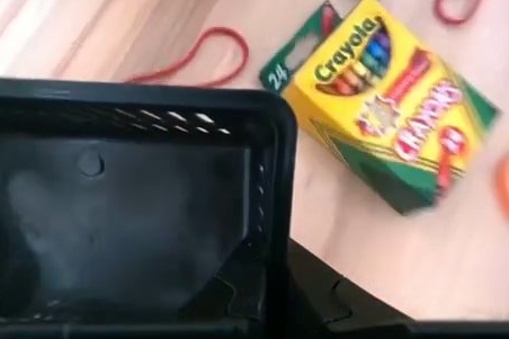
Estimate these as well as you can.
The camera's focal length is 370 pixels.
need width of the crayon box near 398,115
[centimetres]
Best guess: 9.7 cm.

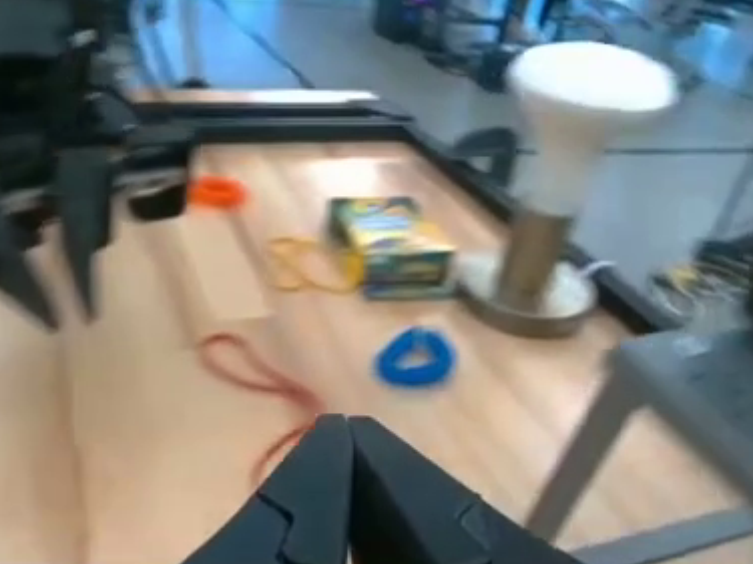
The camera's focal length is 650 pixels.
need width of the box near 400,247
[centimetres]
Best guess: 8.4 cm.

